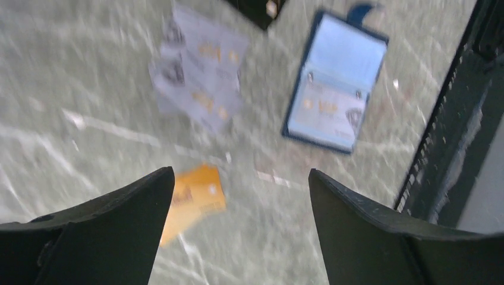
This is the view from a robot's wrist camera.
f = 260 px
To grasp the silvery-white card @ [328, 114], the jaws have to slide right.
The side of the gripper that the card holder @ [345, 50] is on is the right.
